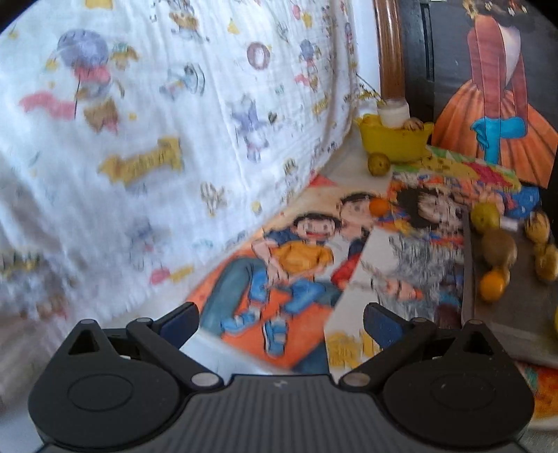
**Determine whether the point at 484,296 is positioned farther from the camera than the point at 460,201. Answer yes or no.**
No

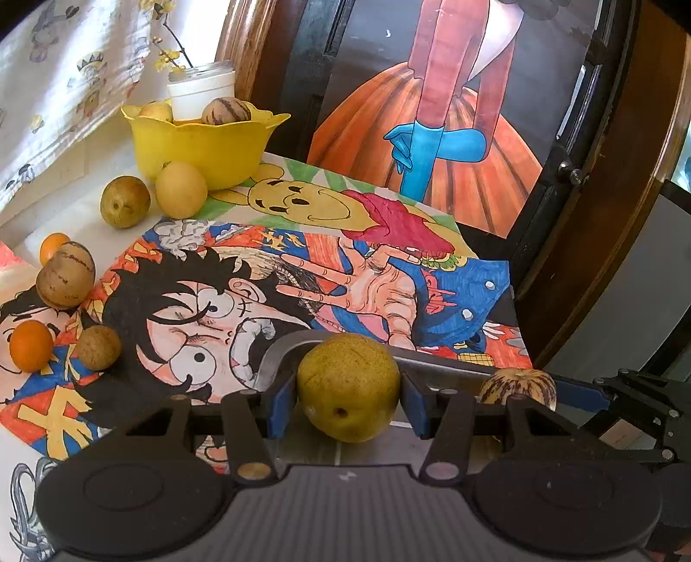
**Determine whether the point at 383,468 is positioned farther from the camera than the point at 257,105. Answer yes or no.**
No

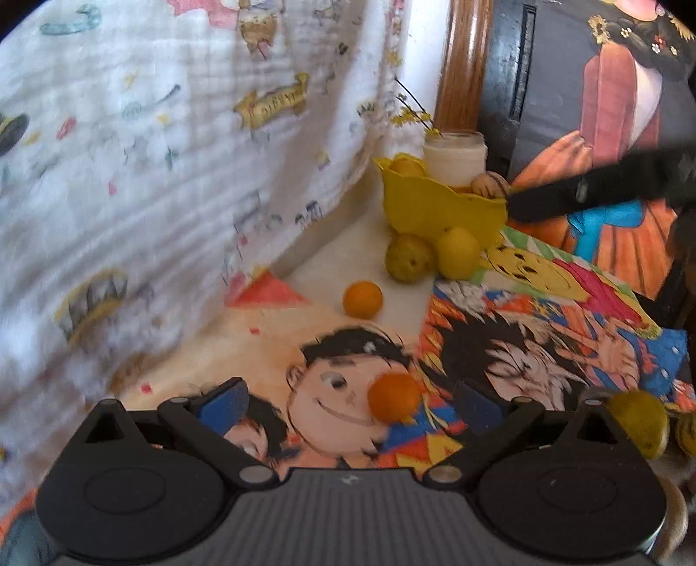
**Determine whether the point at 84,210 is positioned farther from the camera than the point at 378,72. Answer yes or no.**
No

